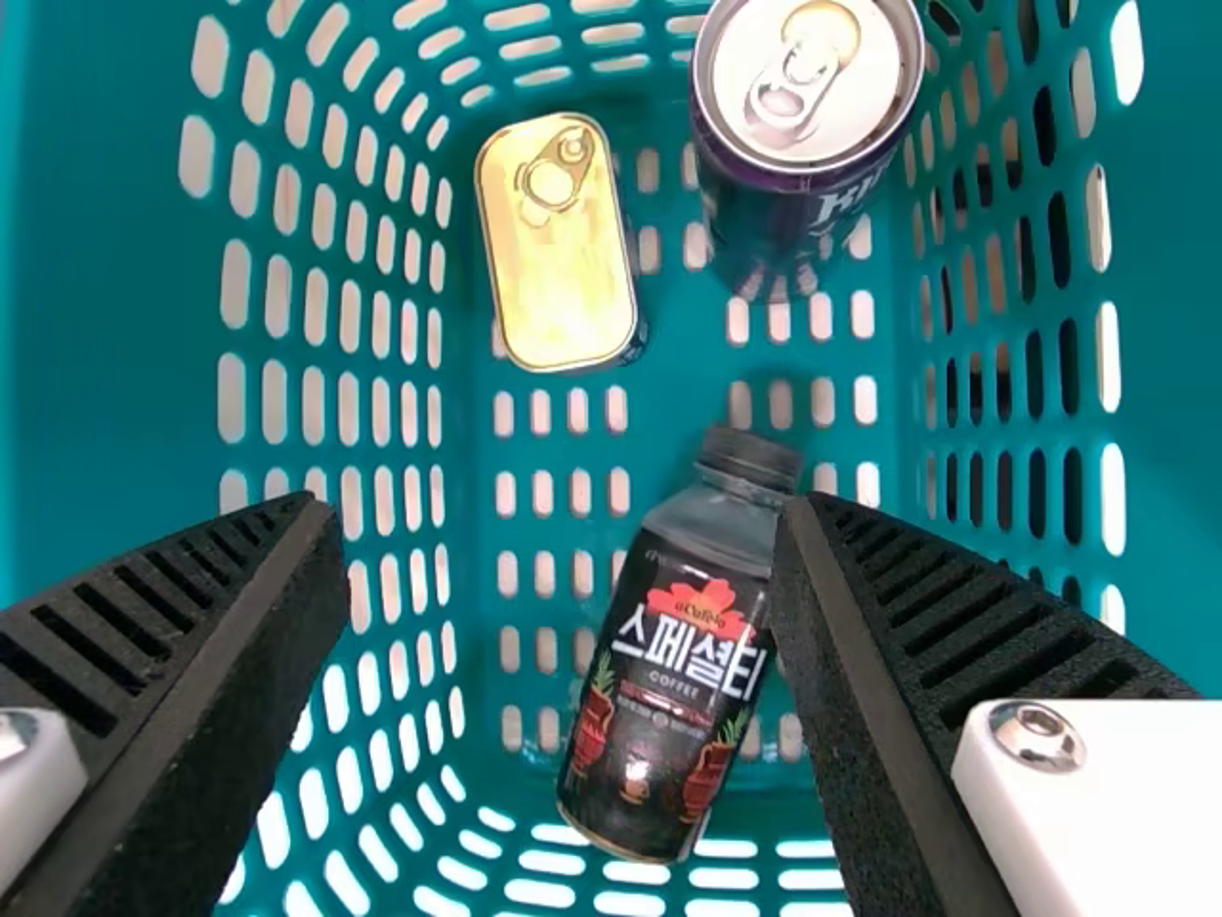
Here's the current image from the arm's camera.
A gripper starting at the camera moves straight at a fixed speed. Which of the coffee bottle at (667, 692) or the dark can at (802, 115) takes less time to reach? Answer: the dark can
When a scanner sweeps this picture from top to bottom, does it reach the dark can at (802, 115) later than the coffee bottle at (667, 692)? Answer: no
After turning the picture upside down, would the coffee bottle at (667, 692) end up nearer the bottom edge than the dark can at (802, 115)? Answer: no
